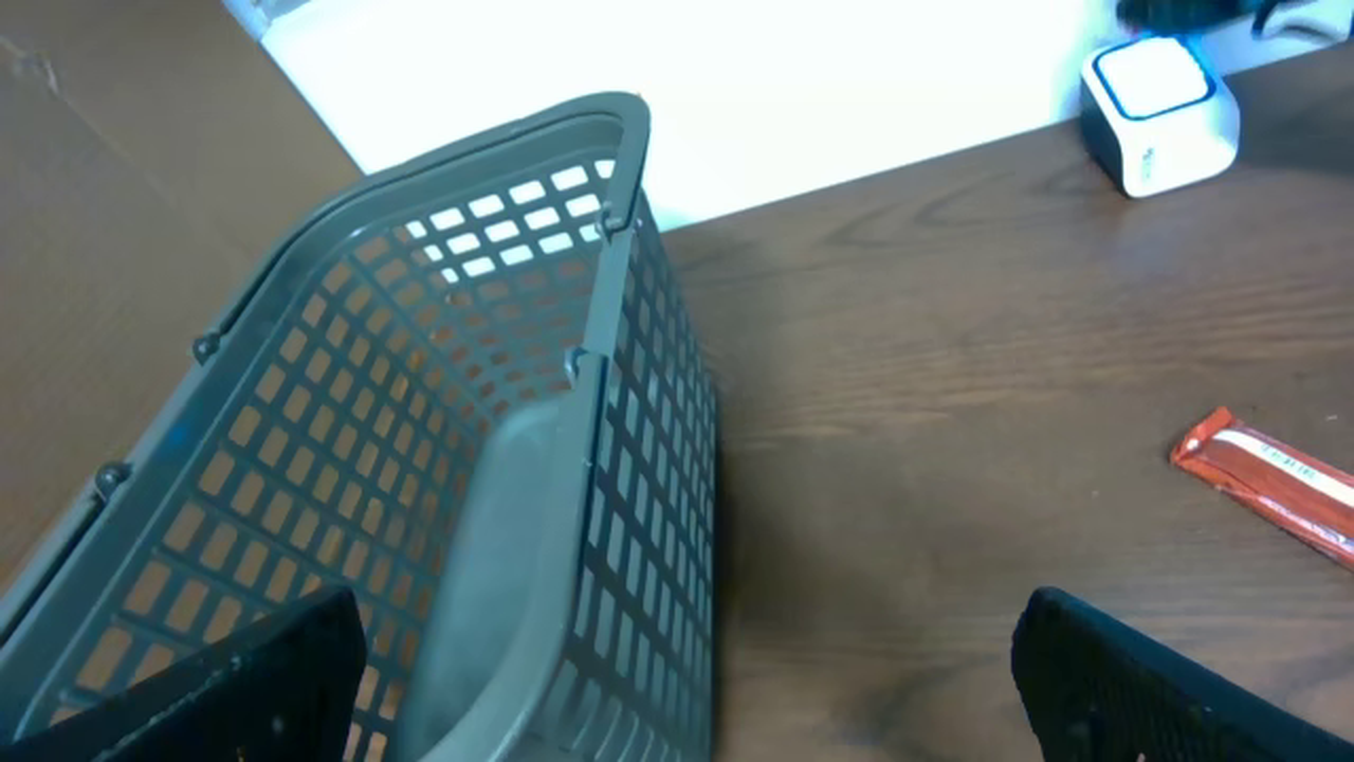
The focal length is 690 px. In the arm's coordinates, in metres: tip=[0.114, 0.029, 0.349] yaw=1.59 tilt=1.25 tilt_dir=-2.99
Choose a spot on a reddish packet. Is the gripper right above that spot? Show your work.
Reddish packet: pixel (1281, 483)
Spot straight below the gripper: below the picture
Error right in the picture ~ 0.240 m
Error up in the picture ~ 0.187 m
Picture right, in the arm's axes = (cos(yaw), sin(yaw)) = (cos(1.59), sin(1.59)) = (-0.019, 1.000)
Picture up, in the arm's axes = (-sin(yaw), cos(yaw)) = (-1.000, -0.019)
Move = error right * picture right + error up * picture up = 0.240 * (-0.019, 1.000) + 0.187 * (-1.000, -0.019) = (-0.192, 0.236) m
New position = tip + move = (0.114, 0.029) + (-0.192, 0.236) = (-0.078, 0.265) m
Length of the move = sqrt((-0.192)**2 + 0.236**2) = 0.304 m
Lined up (within 0.02 m)? 0.304 >= 0.02, so no
